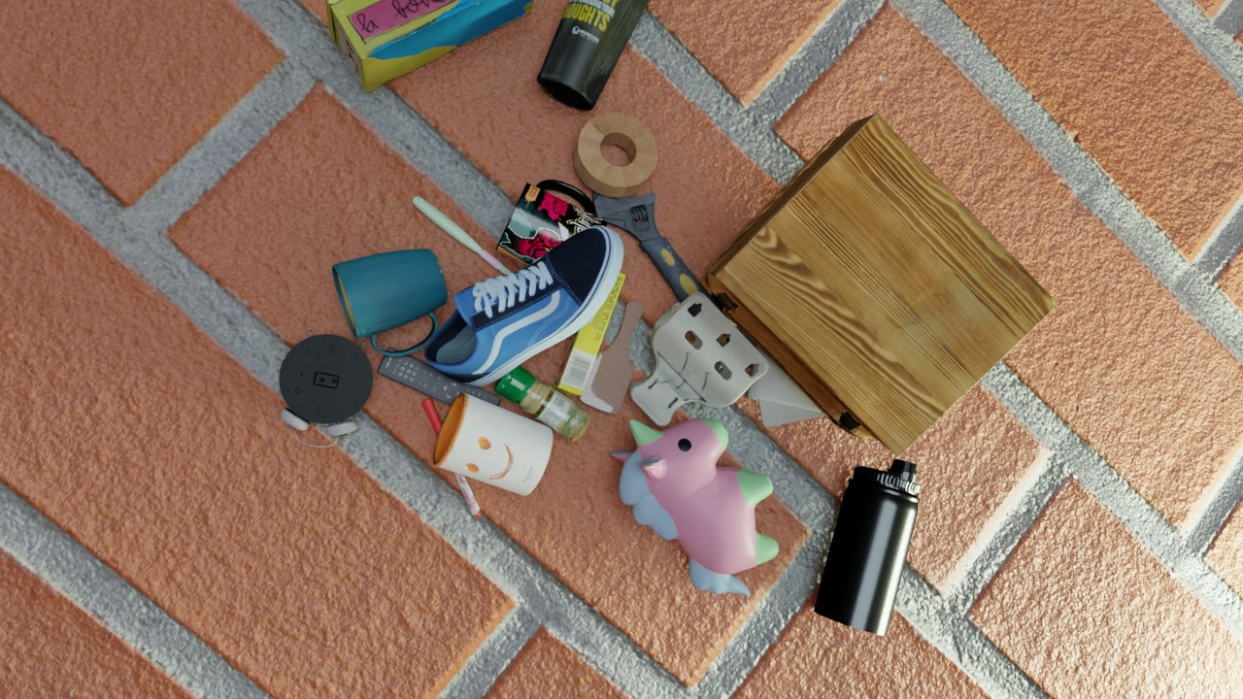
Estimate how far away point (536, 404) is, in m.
0.974
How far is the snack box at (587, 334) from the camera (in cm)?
101.0
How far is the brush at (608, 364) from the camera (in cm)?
103.1
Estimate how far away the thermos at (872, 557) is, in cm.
104.8
